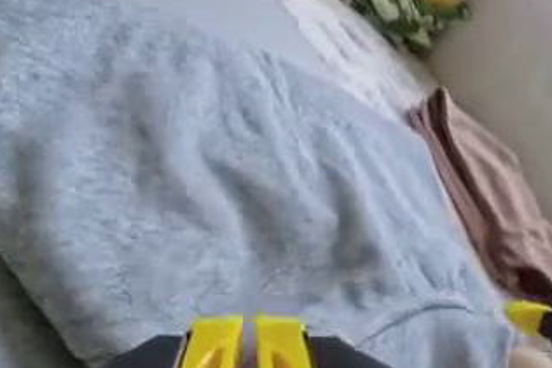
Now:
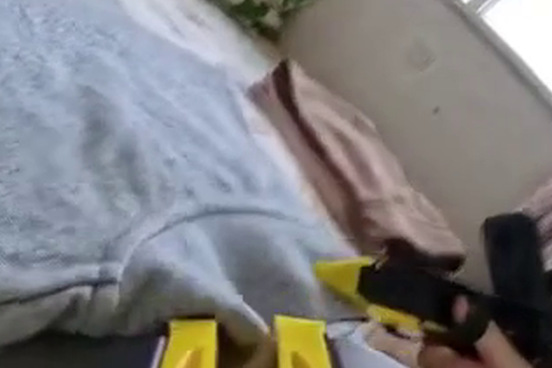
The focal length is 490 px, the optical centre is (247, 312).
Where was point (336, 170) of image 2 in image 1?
[480, 199]
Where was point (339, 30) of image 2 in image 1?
[487, 55]
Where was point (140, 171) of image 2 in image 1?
[352, 204]
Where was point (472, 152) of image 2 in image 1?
out of view
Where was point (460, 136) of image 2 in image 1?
out of view
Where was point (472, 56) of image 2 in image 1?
out of view
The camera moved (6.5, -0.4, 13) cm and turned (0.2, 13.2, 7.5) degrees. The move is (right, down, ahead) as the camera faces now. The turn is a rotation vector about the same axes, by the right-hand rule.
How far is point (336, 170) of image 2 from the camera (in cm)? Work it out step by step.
In image 1: (480, 199)
Lens distortion: too large to triangulate
Estimated depth: about 111.6 cm
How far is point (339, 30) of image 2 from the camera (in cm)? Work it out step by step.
In image 1: (487, 55)
Lens distortion: too large to triangulate
Estimated depth: about 231.4 cm
